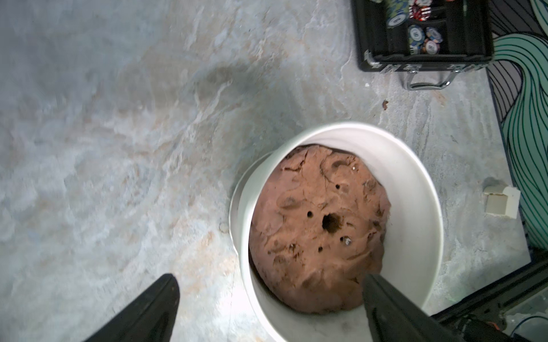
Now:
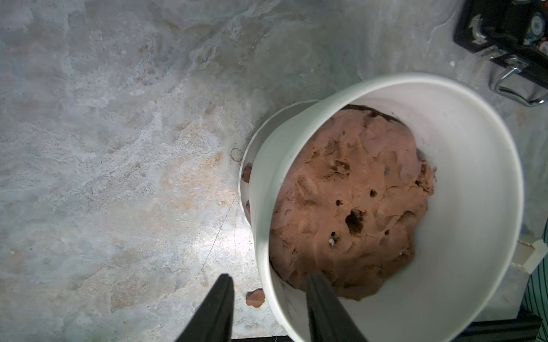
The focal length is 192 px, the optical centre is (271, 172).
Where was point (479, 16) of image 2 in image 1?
[367, 51]
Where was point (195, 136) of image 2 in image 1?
[186, 227]
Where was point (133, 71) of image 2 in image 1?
[122, 199]
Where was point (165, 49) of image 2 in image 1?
[143, 172]
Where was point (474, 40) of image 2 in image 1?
[373, 66]
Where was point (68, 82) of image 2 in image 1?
[74, 229]
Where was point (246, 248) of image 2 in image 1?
hidden
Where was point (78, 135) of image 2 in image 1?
[91, 268]
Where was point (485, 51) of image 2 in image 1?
[385, 69]
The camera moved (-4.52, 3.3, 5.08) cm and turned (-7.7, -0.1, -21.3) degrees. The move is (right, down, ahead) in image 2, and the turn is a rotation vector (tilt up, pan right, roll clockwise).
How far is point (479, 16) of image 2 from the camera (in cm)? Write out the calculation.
Same point in image 1: (367, 51)
Lens distortion: small, but non-square pixels can throw off triangulation
Depth ≈ 26.6 cm
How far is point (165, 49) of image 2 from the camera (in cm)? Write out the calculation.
Same point in image 1: (143, 172)
Lens distortion: small, but non-square pixels can throw off triangulation
Depth ≈ 23.8 cm
